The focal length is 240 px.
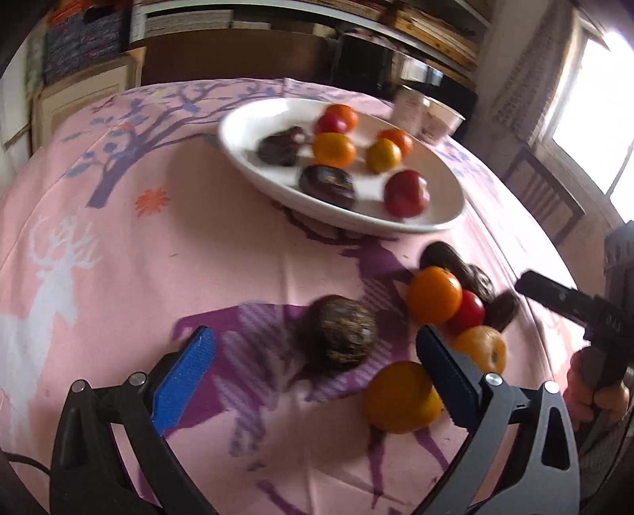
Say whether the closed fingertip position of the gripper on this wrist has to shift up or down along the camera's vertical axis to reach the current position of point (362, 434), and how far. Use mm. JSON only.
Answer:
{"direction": "down", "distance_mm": 53}

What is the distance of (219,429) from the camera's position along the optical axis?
8.6 centimetres

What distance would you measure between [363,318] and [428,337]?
32 mm

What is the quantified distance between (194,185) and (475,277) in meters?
0.235

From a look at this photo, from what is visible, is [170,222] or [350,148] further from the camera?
[350,148]

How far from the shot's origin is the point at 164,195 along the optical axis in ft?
0.532

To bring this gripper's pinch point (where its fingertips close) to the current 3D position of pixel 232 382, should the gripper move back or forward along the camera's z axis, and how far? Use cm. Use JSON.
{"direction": "back", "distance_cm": 2.8}

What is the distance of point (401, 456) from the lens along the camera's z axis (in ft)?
0.302

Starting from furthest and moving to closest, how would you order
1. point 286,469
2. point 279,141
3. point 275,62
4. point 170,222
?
1. point 275,62
2. point 279,141
3. point 170,222
4. point 286,469

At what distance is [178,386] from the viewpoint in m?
0.071

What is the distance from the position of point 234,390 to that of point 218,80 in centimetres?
54.6

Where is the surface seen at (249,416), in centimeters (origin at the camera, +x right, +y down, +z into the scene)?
(-3.0, 7.3, 9.4)

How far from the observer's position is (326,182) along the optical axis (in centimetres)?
16.4

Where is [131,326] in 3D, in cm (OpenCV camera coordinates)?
(-9.9, 3.6, 10.2)

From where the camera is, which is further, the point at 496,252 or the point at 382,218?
the point at 496,252

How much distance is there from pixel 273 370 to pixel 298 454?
1.76 inches

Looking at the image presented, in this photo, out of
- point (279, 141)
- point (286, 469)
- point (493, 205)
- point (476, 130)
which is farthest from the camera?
point (476, 130)

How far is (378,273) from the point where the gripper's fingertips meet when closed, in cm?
6.2

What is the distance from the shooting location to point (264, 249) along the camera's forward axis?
155 millimetres

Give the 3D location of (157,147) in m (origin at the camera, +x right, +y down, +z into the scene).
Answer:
(-0.168, -0.122, 0.202)

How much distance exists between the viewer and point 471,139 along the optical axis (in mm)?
1210

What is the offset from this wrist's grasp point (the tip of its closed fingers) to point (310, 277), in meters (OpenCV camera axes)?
(-0.002, -0.024, 0.020)

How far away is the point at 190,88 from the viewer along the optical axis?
333 mm

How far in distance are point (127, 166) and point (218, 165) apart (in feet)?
0.326

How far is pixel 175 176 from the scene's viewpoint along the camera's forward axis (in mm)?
178

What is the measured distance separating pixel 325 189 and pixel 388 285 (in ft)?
0.260

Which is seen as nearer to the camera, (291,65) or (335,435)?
(335,435)
